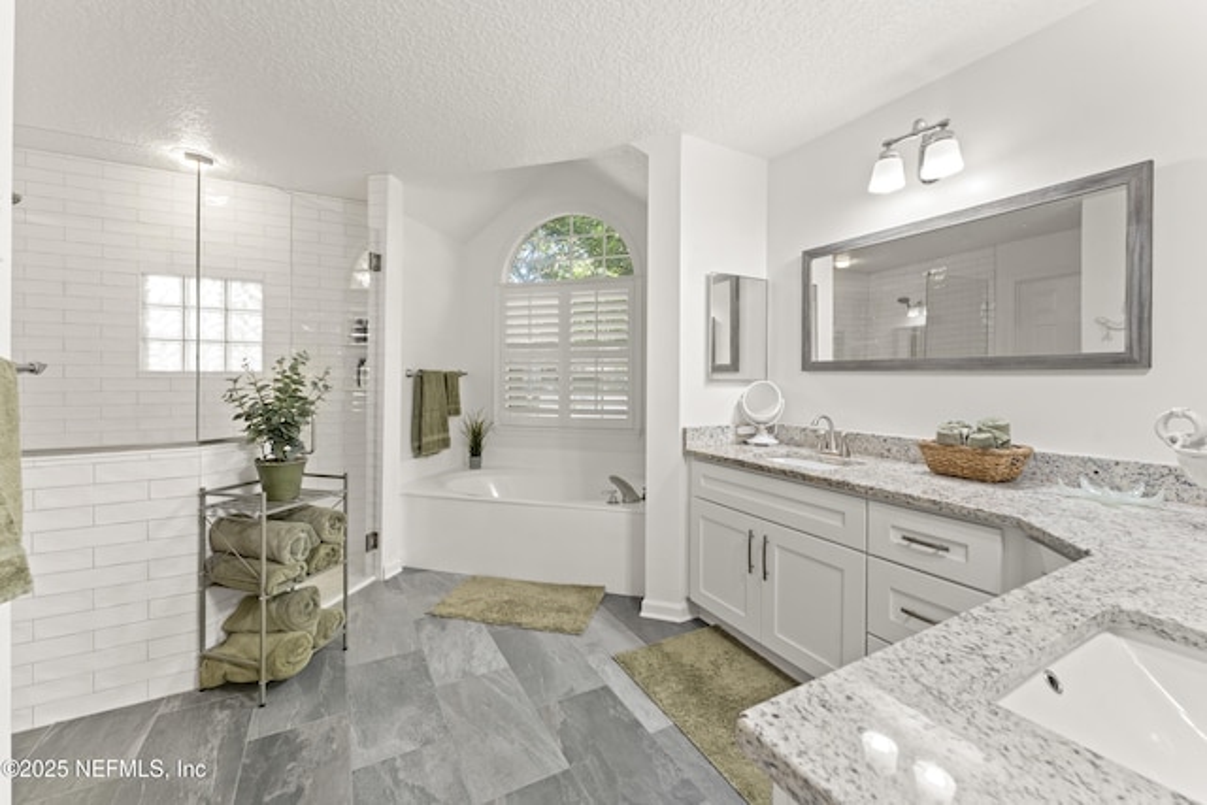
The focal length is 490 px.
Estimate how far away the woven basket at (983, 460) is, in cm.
161.5
